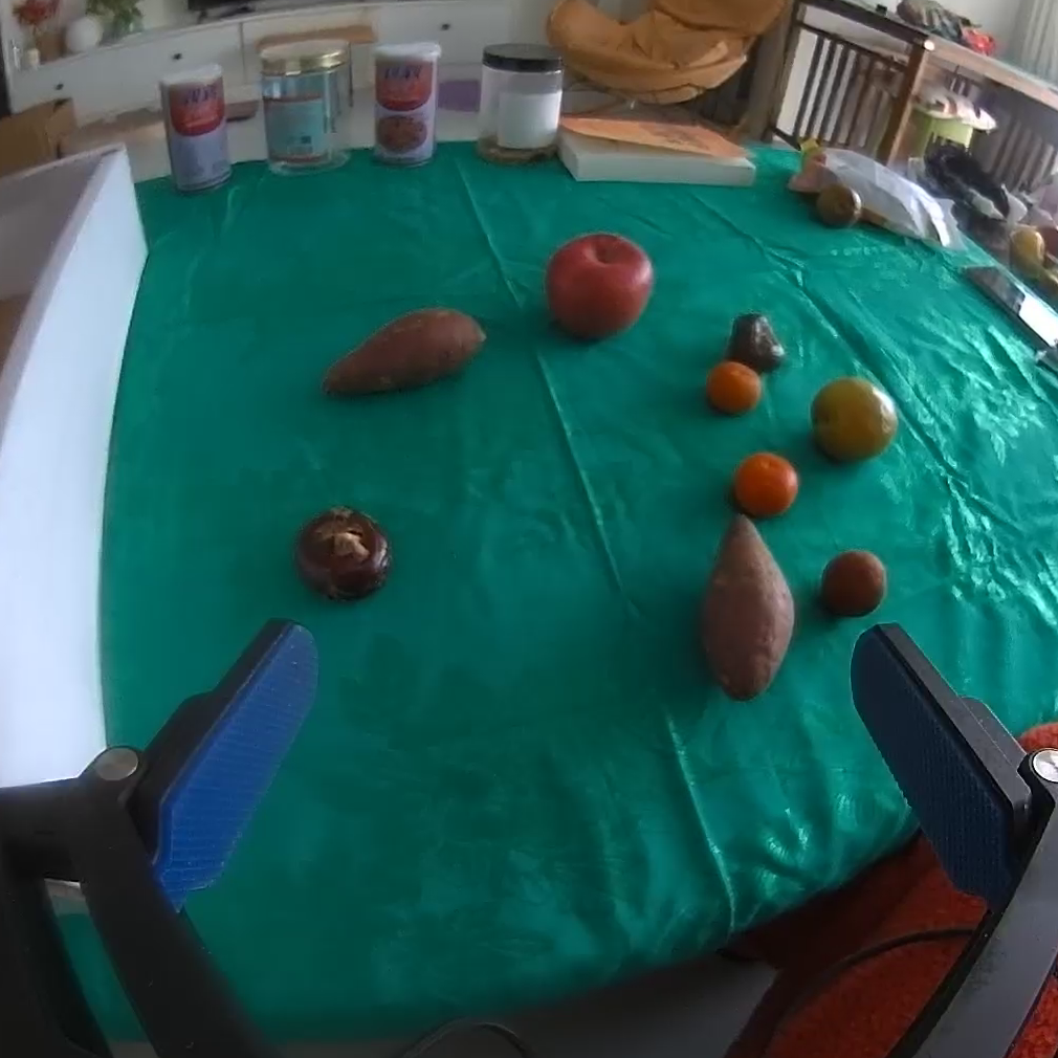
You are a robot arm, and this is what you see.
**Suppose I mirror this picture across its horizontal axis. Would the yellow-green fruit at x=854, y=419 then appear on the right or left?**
Right

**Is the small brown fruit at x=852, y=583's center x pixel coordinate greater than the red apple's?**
Yes

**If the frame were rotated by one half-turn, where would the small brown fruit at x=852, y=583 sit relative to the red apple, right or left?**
Left

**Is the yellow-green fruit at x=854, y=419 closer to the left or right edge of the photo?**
Right

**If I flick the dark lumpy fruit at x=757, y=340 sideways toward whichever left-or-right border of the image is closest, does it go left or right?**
Right

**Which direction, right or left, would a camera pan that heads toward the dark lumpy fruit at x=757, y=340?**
Right

